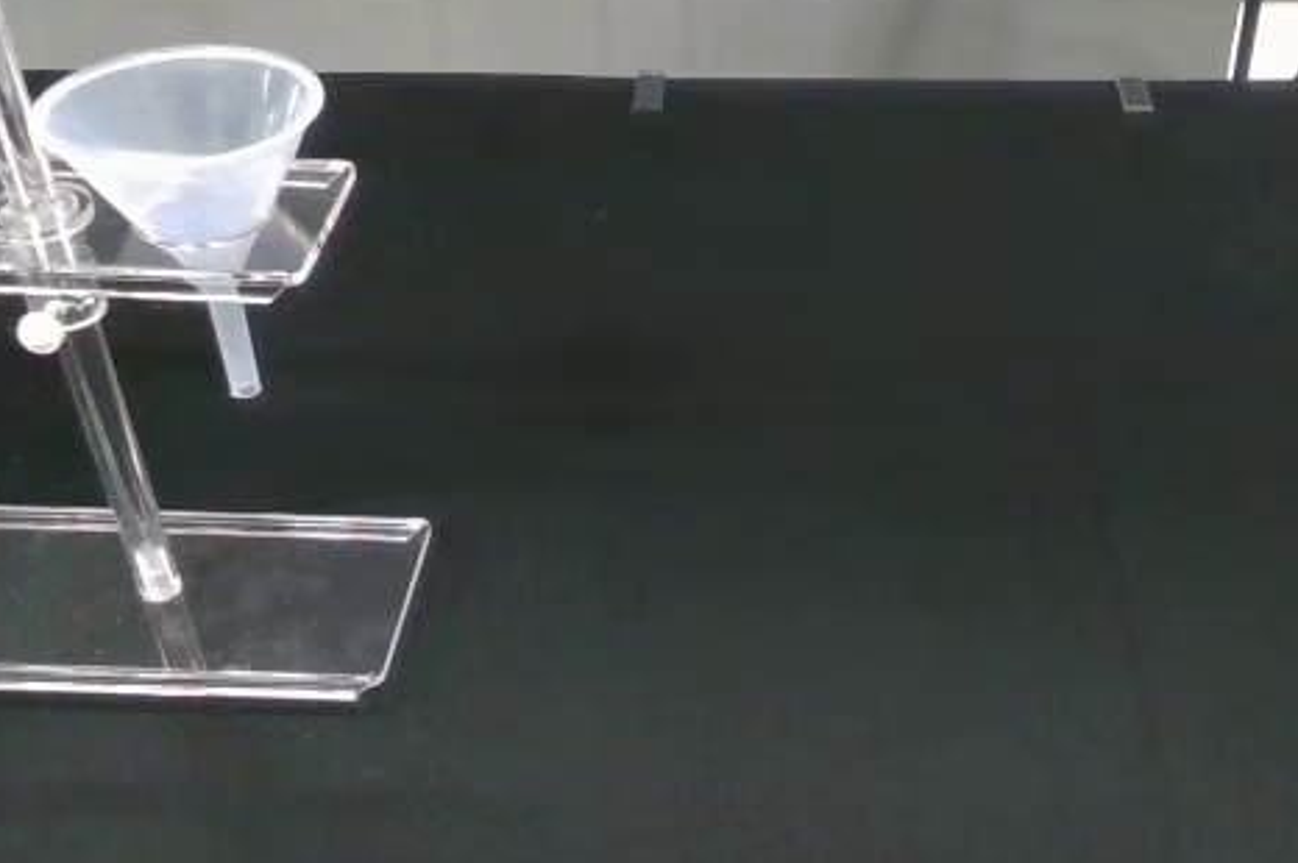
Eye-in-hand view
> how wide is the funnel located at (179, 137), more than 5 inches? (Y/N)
N
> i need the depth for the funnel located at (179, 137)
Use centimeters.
approximately 57.7 centimeters
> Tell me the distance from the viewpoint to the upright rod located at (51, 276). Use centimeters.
approximately 55.2 centimeters
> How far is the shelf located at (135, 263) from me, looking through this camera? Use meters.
approximately 0.556 meters
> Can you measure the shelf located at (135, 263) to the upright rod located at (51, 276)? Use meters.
approximately 0.026 meters
